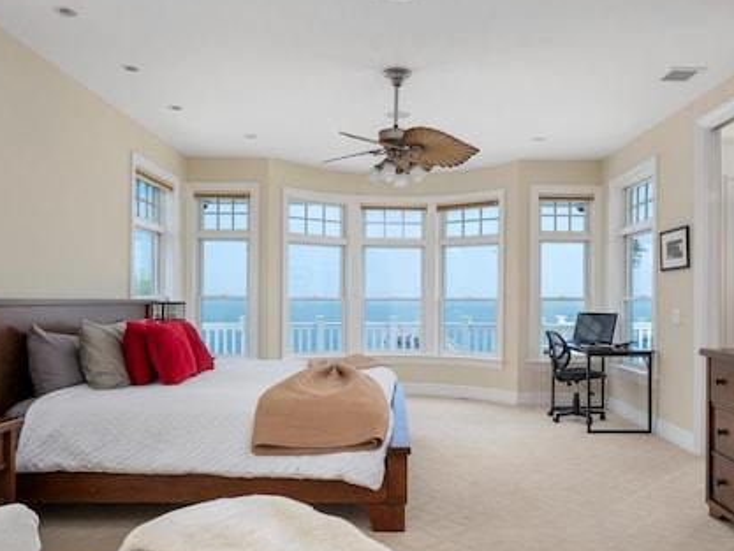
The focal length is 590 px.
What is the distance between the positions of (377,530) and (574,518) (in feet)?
3.67

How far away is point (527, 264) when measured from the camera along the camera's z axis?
659 cm

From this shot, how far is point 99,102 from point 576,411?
5.13 meters

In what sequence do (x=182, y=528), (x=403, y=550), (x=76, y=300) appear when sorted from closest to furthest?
1. (x=182, y=528)
2. (x=403, y=550)
3. (x=76, y=300)

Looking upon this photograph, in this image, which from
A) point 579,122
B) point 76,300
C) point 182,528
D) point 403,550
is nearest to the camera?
point 182,528

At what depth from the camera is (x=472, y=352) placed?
7144 mm

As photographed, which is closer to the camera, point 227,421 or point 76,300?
point 227,421

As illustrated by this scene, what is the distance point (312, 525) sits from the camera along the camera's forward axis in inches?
59.0

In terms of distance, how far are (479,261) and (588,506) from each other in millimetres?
4072

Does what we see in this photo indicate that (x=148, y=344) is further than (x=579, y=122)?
No

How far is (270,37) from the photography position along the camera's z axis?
145 inches

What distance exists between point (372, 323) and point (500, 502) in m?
4.08

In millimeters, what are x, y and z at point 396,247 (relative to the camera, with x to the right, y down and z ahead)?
(393, -350, 7429)

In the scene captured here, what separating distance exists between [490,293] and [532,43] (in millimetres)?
3816

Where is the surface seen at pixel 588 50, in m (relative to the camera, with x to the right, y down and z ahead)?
(1.43, -1.44, 3.73)

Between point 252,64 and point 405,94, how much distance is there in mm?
1195

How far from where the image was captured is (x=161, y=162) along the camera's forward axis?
238 inches

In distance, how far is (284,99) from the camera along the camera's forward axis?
4.80 meters

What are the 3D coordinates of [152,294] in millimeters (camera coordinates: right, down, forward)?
(-2164, 204, 6065)

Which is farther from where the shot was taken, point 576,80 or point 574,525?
point 576,80

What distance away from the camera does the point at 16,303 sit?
355 centimetres

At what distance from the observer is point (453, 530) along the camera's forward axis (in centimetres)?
304

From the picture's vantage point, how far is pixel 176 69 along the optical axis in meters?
4.25
